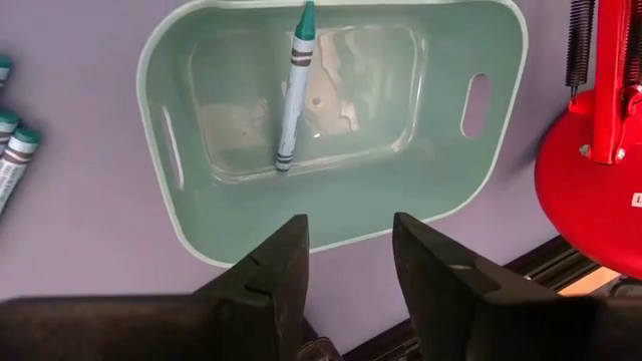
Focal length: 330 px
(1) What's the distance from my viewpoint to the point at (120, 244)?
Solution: about 17.9 centimetres
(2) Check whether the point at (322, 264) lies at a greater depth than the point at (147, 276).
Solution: yep
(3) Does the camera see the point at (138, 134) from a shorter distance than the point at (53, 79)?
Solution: nope
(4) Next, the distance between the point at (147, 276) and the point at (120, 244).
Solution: about 2.8 centimetres
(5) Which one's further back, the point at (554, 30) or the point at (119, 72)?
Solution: the point at (554, 30)
